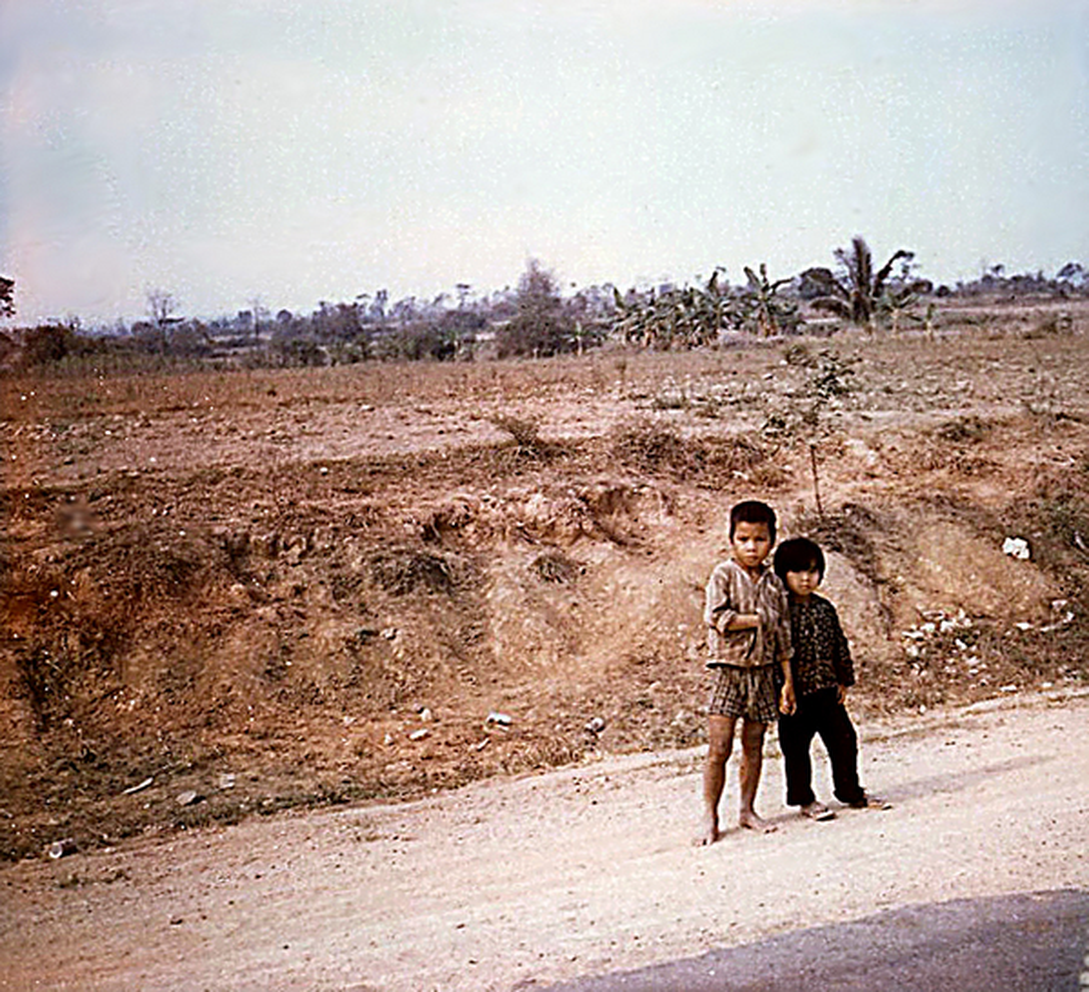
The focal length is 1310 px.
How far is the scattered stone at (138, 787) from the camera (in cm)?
785.2
